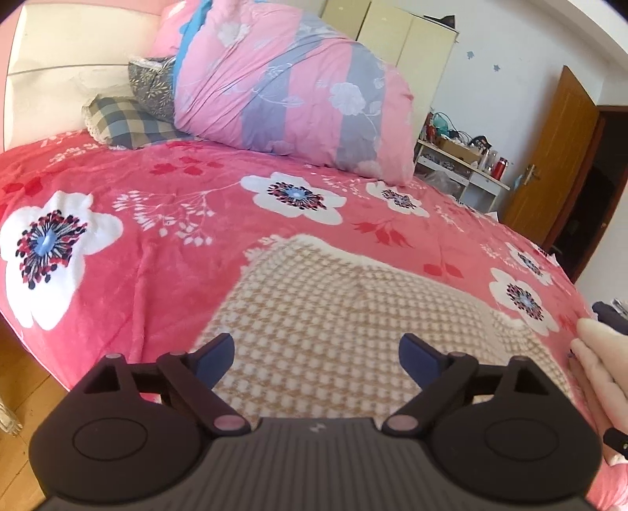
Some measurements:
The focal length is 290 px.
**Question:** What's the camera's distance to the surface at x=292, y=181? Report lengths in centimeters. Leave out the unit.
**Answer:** 70.5

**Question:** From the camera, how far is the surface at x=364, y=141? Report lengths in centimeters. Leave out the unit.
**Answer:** 85.0

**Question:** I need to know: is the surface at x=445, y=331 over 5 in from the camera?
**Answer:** yep

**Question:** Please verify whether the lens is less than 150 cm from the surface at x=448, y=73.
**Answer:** nope

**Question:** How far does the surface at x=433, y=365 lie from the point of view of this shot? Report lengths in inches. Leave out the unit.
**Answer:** 4.1

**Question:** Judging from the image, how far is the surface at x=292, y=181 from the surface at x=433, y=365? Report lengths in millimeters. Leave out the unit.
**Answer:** 662

